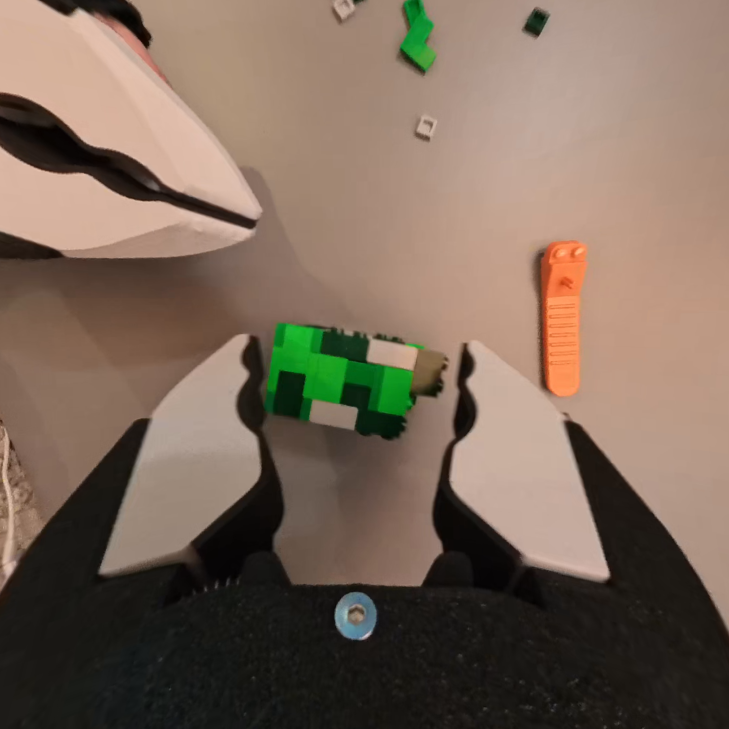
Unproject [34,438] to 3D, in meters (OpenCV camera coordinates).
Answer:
(-0.183, 0.041, 0.200)

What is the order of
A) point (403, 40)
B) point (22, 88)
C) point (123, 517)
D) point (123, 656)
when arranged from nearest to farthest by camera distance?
point (123, 656) → point (123, 517) → point (22, 88) → point (403, 40)

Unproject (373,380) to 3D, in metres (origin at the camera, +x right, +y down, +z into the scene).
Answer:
(0.003, 0.005, 0.121)

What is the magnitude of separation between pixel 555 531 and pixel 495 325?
13.3 cm

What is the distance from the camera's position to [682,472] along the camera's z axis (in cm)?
18.6

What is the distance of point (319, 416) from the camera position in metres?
0.124

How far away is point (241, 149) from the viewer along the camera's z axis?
18.0 centimetres

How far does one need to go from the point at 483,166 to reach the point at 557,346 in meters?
0.095

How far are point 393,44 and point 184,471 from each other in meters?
0.205

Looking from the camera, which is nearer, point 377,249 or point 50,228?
point 50,228

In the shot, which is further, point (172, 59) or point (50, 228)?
point (172, 59)

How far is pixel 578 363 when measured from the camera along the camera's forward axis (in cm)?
17.7

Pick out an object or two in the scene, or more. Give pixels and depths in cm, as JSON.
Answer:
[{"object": "orange brick separator", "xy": [563, 318], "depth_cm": 17.5}, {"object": "grey table", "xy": [395, 215], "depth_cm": 18.0}, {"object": "green brick tower", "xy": [339, 383], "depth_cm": 12.2}]

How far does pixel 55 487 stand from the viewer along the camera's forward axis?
20.2 centimetres

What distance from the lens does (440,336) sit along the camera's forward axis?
0.606 ft

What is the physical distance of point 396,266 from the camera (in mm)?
182

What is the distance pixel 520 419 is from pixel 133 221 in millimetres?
117

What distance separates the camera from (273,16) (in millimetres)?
172
